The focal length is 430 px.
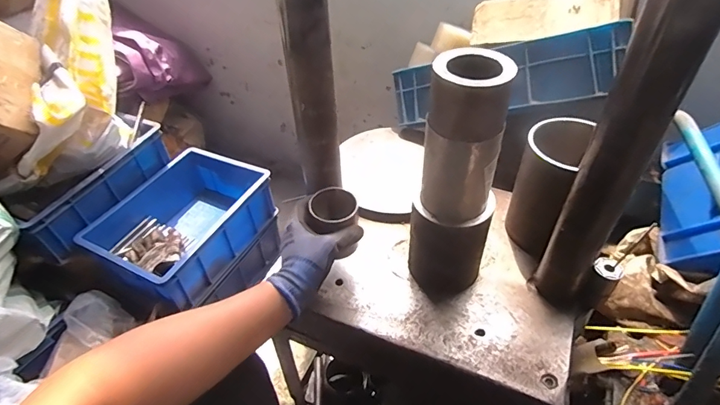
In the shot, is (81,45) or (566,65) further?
(81,45)

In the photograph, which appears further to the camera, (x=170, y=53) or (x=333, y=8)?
(x=170, y=53)

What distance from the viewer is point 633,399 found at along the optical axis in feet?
2.036

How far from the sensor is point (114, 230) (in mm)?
1063

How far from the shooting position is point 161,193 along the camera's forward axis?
3.764 feet

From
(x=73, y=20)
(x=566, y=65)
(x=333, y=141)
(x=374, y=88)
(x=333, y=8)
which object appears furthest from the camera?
(x=374, y=88)

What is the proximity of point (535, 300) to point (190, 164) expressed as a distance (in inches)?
37.41

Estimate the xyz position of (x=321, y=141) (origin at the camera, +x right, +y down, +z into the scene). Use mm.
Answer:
(-58, -92, 647)

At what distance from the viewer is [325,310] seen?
2.153ft

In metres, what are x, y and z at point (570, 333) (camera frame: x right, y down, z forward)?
(0.296, 0.184, 0.606)

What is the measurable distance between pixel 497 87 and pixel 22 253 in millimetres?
1112

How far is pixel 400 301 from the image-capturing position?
25.67 inches

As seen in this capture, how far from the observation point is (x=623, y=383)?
2.078ft

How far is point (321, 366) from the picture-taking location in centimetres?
97.7

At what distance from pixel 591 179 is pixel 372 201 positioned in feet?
1.351

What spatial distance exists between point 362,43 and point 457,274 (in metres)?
0.770

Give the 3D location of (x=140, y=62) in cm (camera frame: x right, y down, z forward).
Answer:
(-57.7, -36.8, 113.1)

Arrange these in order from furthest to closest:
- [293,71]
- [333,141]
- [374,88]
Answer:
[374,88] > [333,141] > [293,71]

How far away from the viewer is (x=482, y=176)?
0.526 m

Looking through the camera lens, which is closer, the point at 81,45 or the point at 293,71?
the point at 293,71

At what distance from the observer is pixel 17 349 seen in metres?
0.910

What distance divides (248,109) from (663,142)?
46.75 inches

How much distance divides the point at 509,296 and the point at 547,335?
0.074 metres
